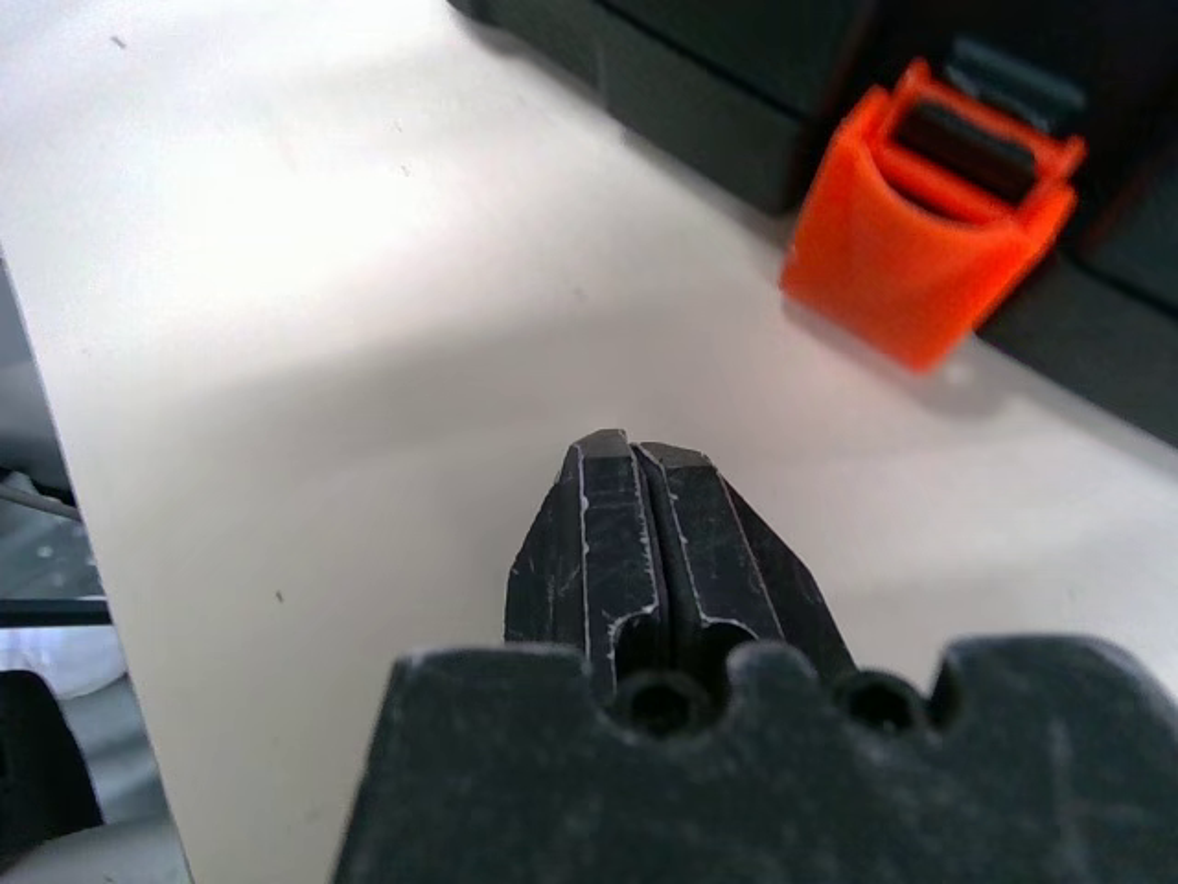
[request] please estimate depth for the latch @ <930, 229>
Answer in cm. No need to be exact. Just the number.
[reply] 9
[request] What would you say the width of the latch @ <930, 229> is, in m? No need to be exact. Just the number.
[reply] 0.03
